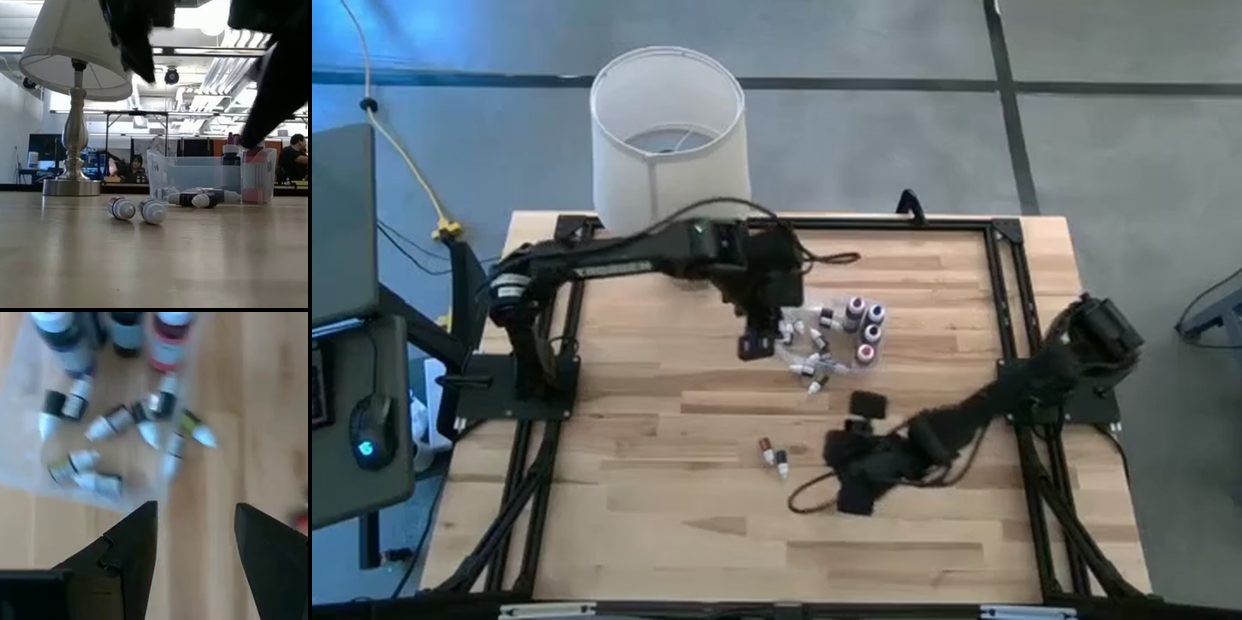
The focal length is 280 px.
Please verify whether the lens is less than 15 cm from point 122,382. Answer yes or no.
no
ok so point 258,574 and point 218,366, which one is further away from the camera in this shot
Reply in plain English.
Point 218,366 is the more distant one.
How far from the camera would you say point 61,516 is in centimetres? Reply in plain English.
The depth is 30 cm.
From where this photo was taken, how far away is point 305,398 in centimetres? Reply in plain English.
Depth: 32 cm.
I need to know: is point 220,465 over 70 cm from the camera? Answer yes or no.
no
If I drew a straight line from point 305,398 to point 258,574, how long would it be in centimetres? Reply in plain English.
Best guess: 31 cm.
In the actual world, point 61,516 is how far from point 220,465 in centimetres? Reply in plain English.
roughly 18 cm
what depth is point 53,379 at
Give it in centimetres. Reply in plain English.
I'd estimate 31 cm.
